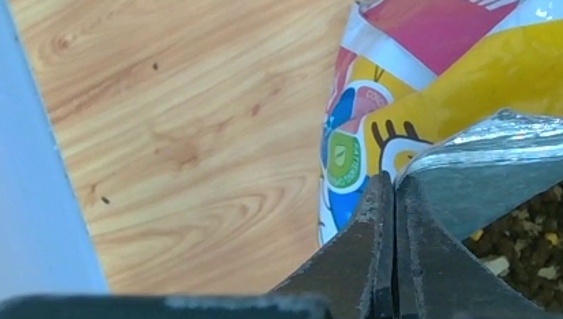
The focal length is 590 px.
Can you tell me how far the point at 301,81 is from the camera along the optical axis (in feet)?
1.468

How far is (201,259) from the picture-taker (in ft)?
1.625

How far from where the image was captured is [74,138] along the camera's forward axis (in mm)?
533

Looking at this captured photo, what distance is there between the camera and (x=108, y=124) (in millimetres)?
518

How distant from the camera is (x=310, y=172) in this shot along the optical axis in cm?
45.2

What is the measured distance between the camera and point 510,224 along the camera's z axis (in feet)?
0.959

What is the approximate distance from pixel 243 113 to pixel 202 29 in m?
0.075

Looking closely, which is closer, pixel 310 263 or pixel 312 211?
pixel 310 263

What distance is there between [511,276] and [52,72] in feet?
1.358

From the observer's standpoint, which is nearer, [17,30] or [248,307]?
[248,307]

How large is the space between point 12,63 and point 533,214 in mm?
467

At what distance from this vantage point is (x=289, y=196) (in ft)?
1.510

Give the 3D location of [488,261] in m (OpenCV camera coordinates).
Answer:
(0.104, 0.052, 0.286)

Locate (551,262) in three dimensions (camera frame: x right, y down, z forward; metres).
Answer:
(0.135, 0.052, 0.279)

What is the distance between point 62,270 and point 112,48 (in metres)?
0.187

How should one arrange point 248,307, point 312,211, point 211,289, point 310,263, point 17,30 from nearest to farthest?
point 248,307, point 310,263, point 312,211, point 211,289, point 17,30

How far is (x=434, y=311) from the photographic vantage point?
0.070 meters

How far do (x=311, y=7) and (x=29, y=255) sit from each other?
301mm

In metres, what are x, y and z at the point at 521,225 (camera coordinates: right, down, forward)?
(0.124, 0.035, 0.290)

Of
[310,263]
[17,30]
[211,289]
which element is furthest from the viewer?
[17,30]

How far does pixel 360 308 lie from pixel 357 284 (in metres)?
0.011

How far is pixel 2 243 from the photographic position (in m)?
0.510
